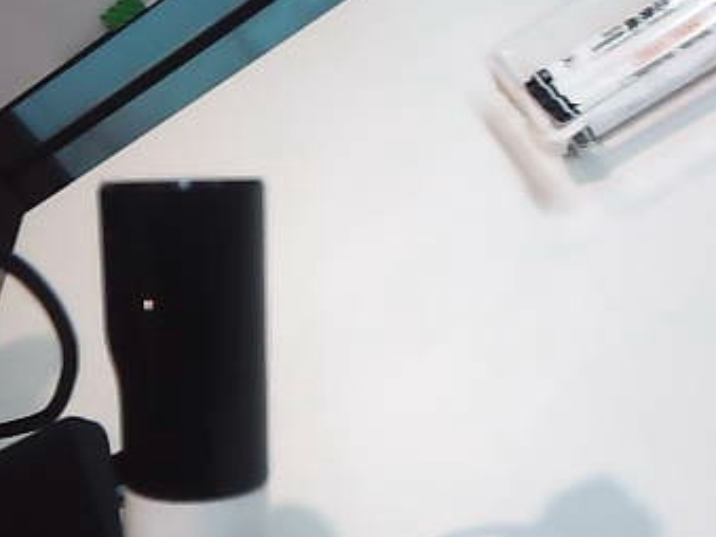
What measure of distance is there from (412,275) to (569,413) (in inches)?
4.82

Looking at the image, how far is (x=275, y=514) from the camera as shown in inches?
14.37

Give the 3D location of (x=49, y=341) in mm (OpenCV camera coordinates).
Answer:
(-190, 45, 584)

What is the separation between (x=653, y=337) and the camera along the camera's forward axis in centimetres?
32.7

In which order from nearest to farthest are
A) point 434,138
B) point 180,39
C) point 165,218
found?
point 165,218 < point 434,138 < point 180,39

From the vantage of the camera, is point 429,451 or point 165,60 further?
point 165,60

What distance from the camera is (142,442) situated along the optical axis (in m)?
0.090

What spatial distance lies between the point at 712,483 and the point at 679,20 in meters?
0.227

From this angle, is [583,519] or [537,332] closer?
[583,519]

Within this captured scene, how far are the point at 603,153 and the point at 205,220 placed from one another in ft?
1.157

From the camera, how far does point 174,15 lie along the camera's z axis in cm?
275.9

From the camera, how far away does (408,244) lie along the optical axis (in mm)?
449

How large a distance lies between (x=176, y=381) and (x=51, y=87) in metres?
2.919

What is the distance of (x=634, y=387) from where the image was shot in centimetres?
31.6

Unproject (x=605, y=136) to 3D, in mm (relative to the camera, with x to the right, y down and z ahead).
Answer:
(105, -57, 417)

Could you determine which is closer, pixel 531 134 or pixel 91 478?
pixel 91 478

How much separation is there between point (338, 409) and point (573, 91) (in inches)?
6.90

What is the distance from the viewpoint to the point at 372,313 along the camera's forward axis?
1.392ft

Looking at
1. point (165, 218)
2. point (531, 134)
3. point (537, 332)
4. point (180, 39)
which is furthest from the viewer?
point (180, 39)

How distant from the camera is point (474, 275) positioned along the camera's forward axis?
404 millimetres

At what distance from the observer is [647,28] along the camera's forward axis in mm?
435

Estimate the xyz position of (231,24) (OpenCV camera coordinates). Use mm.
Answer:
(-374, -722, 2803)

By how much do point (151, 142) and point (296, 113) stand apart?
0.180 m
